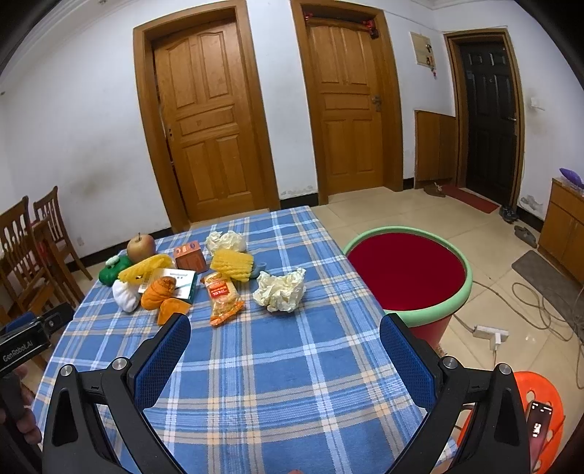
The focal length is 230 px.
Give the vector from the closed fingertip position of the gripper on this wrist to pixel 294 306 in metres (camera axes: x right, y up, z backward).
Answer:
(0.007, -0.028, -0.122)

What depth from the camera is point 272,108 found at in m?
1.504

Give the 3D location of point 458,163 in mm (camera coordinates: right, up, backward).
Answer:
(2057, 1033, -1986)

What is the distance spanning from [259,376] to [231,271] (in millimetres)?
149

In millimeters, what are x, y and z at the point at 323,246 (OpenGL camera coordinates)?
(62, 5, -384)

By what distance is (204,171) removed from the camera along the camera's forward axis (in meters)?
1.873

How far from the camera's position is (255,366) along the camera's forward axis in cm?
20.6

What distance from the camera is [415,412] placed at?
0.132 m

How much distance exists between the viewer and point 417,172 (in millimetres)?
2048

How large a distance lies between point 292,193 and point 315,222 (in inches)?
59.02

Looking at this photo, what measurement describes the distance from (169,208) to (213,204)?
0.446 metres

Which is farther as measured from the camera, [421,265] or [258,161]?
[258,161]

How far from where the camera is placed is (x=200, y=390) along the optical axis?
0.600ft

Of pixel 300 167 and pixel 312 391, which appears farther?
pixel 300 167

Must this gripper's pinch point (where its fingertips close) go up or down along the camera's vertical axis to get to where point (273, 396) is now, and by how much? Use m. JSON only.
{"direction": "down", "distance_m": 0.099}

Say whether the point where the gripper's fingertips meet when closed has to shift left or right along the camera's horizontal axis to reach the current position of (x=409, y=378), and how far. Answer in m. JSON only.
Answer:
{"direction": "right", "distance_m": 0.048}

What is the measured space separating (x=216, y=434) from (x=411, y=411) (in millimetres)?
171

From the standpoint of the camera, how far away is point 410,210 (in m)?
1.720

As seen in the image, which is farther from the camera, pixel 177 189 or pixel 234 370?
pixel 177 189

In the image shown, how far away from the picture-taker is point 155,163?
148.9cm

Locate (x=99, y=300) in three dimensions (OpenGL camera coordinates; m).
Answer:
(-0.376, -0.103, -0.326)

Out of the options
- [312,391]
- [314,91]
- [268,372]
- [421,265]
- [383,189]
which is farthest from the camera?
[383,189]

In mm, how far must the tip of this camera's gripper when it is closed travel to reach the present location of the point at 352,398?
116

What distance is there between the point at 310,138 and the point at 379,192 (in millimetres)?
936

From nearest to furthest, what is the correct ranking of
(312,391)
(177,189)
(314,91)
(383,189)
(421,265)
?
(312,391) → (421,265) → (314,91) → (177,189) → (383,189)

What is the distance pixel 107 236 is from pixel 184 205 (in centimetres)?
85.8

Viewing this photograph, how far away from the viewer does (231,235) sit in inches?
14.70
